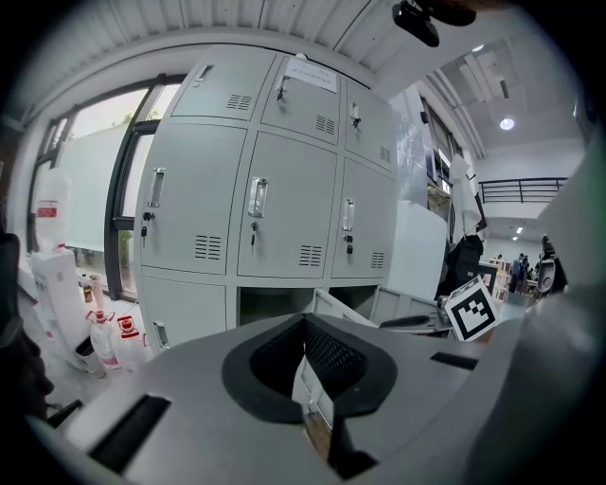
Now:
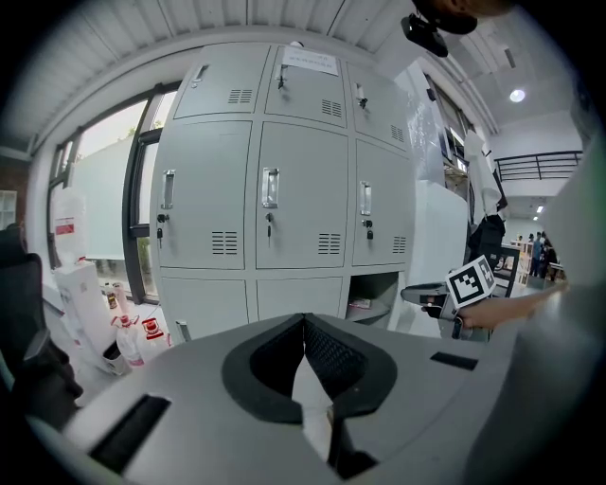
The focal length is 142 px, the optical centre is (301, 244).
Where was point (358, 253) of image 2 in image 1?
[337, 266]
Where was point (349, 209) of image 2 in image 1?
[332, 224]
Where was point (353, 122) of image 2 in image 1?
[344, 140]
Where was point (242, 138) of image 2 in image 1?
[236, 145]
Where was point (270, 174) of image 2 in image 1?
[259, 184]
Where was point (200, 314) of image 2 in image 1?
[178, 317]
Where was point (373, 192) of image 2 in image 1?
[356, 209]
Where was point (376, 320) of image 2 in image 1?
hidden
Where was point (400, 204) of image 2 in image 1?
[381, 221]
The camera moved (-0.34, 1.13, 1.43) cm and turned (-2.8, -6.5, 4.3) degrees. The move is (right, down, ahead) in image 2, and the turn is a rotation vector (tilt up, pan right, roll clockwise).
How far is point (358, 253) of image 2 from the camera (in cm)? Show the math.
Same point in image 1: (337, 266)
Lens distortion: small
Corrected for the turn = (337, 266) rotated by (2.8, 6.5, -4.3) degrees = (356, 256)
Shift in y = 256 − 253 = 3 px, too small to triangulate
Depth ≈ 44.2 cm
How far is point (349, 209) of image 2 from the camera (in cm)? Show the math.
Same point in image 1: (332, 224)
Lens distortion: small
Corrected for the turn = (332, 224) rotated by (2.8, 6.5, -4.3) degrees = (348, 213)
Shift in y = 213 − 209 = 4 px, too small to triangulate
Depth ≈ 41.6 cm
